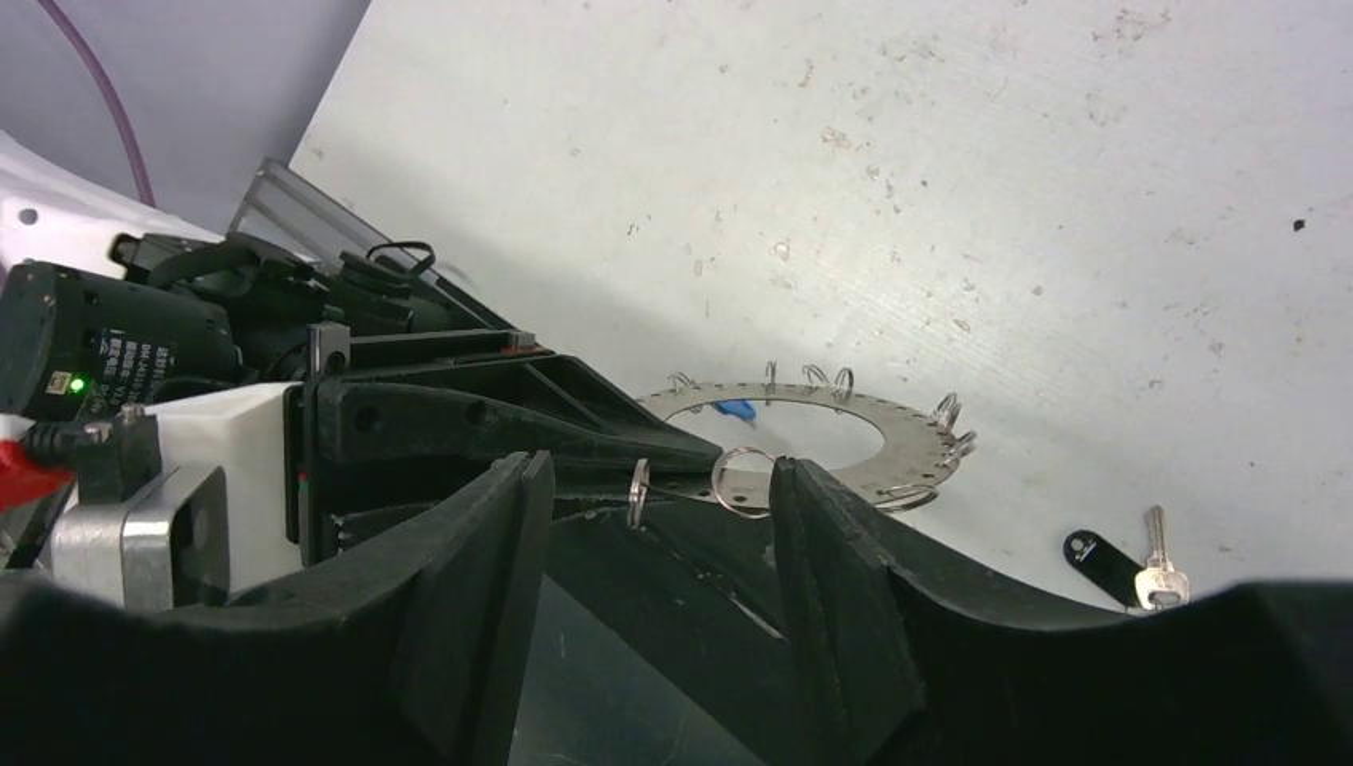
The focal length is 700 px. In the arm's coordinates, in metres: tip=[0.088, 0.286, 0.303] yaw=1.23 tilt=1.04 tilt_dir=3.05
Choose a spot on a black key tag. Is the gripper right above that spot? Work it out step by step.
Black key tag: pixel (1096, 559)
Going straight down, the gripper lands at: (855, 462)
Offset right in the picture ~ 0.126 m
Offset up in the picture ~ -0.052 m
Picture right, in the arm's axes = (cos(yaw), sin(yaw)) = (cos(1.23), sin(1.23)) = (0.334, 0.942)
Picture up, in the arm's axes = (-sin(yaw), cos(yaw)) = (-0.942, 0.334)
Move = offset right * picture right + offset up * picture up = 0.126 * (0.334, 0.942) + (-0.052) * (-0.942, 0.334) = (0.091, 0.101) m
Target = tip + move = (0.088, 0.286) + (0.091, 0.101) = (0.179, 0.387) m
Length of the move = sqrt(0.091**2 + 0.101**2) = 0.136 m
Lined up (within 0.02 m)? 0.136 >= 0.02, so no
